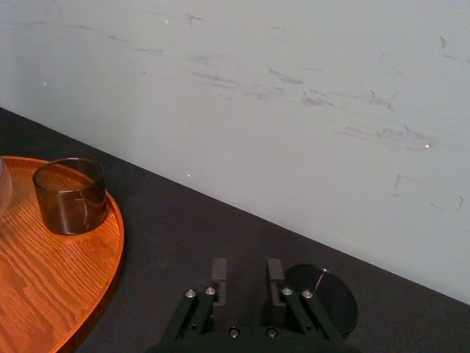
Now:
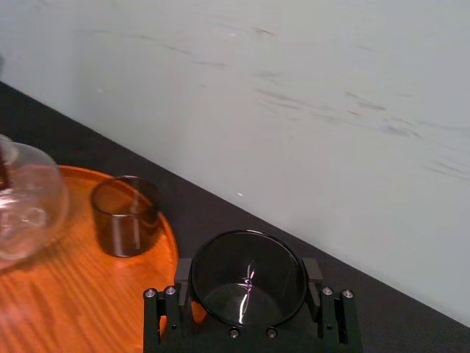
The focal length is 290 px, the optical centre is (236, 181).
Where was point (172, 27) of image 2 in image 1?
[109, 16]
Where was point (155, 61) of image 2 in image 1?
[96, 50]
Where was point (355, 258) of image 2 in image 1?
[295, 223]
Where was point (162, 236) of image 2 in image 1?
[111, 214]
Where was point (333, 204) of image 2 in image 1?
[270, 175]
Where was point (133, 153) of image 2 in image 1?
[83, 144]
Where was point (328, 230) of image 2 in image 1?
[269, 200]
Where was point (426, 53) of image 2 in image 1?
[330, 31]
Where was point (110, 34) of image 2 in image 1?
[49, 25]
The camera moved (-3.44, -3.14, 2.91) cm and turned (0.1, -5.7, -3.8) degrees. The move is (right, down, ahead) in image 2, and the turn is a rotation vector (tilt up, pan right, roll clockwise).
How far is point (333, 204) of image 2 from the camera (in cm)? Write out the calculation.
In image 1: (270, 175)
Lens distortion: small
Corrected for the turn = (270, 175) rotated by (-0.1, 5.7, 3.8) degrees = (300, 179)
Shift in x = 300 - 333 = -33 px
Pixels from centre = 300 - 236 = 64 px
Depth = (focal length * move right - pixels from centre * move ahead) / shift = (290 * (-3.44) - 64 * 2.91) / (-33) = (-997.6 - 186.24) / (-33) = -1183.84 / (-33) = 35.9 cm
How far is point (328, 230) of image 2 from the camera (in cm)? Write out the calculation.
In image 1: (269, 200)
Lens distortion: small
Corrected for the turn = (269, 200) rotated by (-0.1, 5.7, 3.8) degrees = (297, 204)
Shift in x = 297 - 328 = -31 px
Pixels from centre = 297 - 236 = 61 px
Depth = (focal length * move right - pixels from centre * move ahead) / shift = (290 * (-3.44) - 61 * 2.91) / (-31) = (-997.6 - 177.51) / (-31) = -1175.11 / (-31) = 37.9 cm
